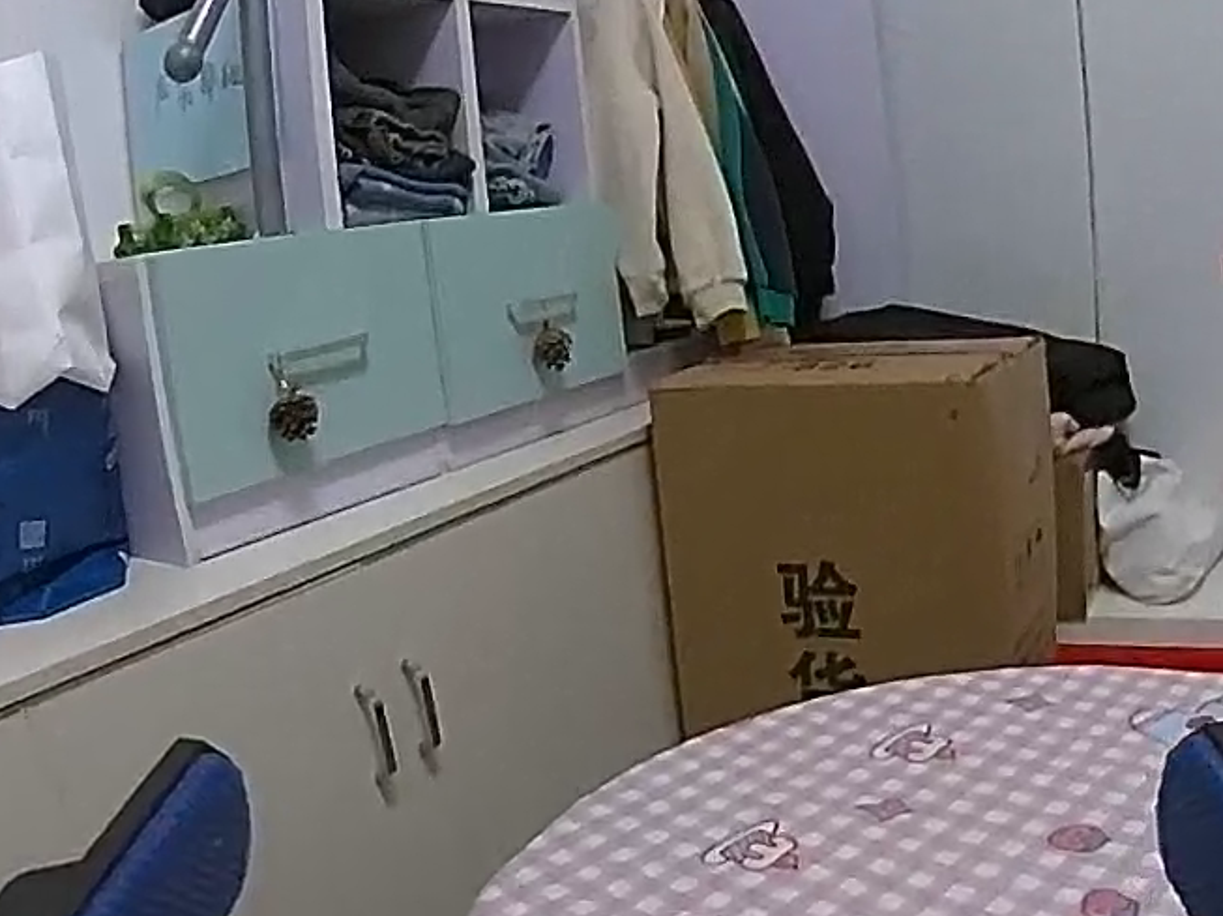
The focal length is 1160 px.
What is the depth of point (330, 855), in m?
1.01
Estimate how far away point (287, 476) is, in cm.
111.2
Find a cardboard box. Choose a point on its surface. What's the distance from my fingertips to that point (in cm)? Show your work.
Where the fingertips would meet: at (716, 737), depth ≈ 12.9 cm
Cardboard box: at (1077, 542), depth ≈ 163.8 cm
Ahead = object depth - fingertip depth = 163.8 - 12.9 = 150.9 cm
Right of the fingertips ≈ 54.5 cm
Down from the fingertips ≈ 14.5 cm
Distance = √(ahead² + right² + down²) = √(150.9² + 54.5² + 14.5²) = 161.1 cm
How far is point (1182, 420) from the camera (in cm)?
182.6
